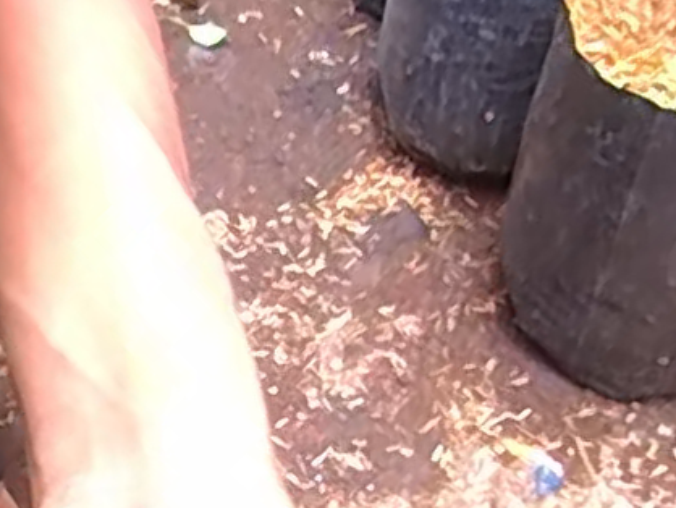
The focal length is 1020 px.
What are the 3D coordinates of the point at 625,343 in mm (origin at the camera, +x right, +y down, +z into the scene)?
(127, 41, 460)

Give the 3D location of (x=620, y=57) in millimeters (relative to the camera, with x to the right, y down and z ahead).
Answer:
(105, -73, 402)

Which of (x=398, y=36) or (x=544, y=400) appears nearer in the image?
(x=544, y=400)

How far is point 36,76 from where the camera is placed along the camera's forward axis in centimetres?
25.2

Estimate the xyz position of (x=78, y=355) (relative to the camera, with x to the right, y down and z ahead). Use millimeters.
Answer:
(-51, 20, 196)

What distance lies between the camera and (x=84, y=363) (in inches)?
7.63

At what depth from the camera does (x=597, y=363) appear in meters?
0.48

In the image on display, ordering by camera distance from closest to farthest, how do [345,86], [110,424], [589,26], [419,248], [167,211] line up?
[110,424], [167,211], [589,26], [419,248], [345,86]

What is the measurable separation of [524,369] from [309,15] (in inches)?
12.31

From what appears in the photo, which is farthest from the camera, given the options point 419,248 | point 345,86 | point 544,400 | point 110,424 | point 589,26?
point 345,86

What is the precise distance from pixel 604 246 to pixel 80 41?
0.25m

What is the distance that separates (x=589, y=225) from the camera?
1.404 feet

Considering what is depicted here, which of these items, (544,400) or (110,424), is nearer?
(110,424)

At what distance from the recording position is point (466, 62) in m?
0.53

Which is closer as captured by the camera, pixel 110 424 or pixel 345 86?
pixel 110 424

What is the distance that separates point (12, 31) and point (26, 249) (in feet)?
0.22

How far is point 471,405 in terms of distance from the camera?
0.48 meters

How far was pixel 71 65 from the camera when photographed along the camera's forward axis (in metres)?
0.26

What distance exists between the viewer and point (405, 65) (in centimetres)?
56.2

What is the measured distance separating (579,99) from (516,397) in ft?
0.51

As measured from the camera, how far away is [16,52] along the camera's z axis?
0.26m

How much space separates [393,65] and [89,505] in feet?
1.39

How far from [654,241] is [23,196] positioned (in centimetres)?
26.6
